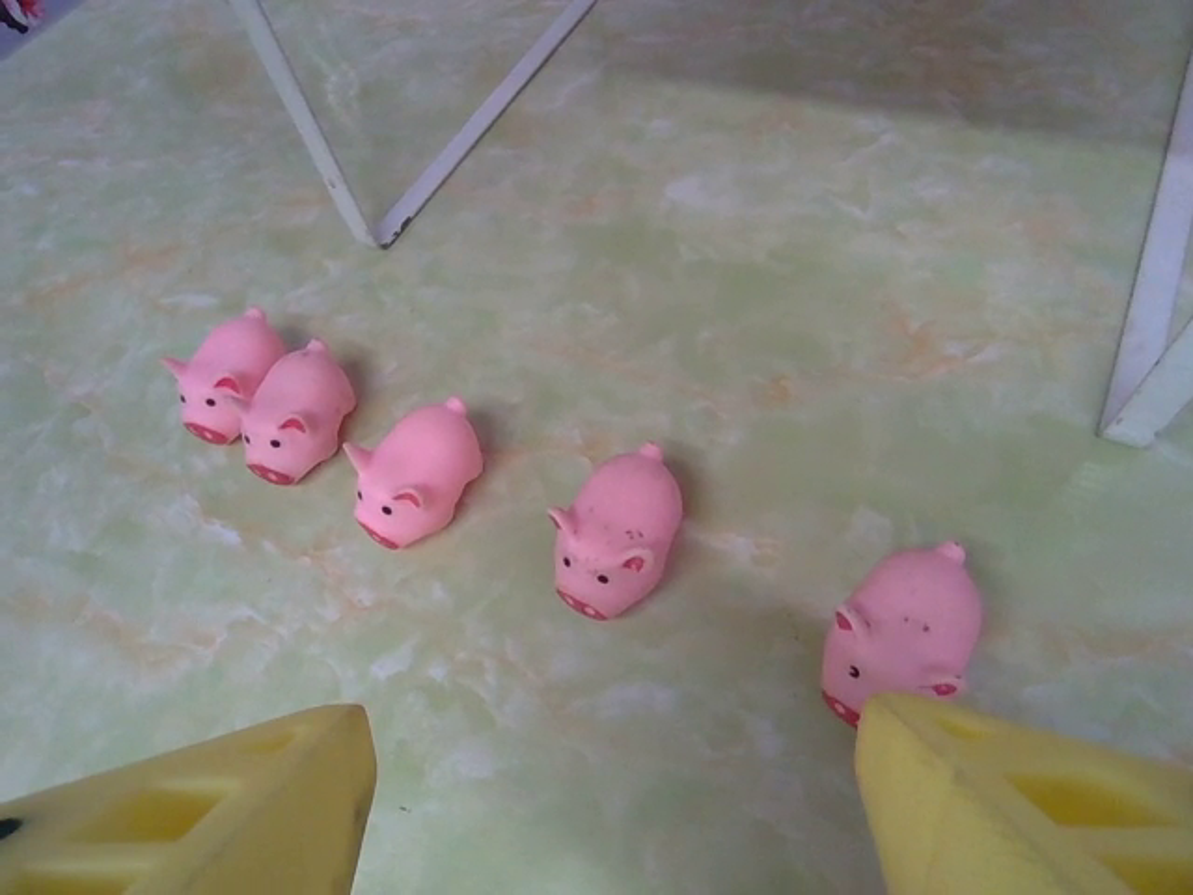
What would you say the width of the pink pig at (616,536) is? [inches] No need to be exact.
2 in.
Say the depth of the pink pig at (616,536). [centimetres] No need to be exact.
20 cm.
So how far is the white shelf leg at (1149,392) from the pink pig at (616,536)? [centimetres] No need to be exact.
15 cm.
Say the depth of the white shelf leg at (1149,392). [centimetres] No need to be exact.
19 cm.
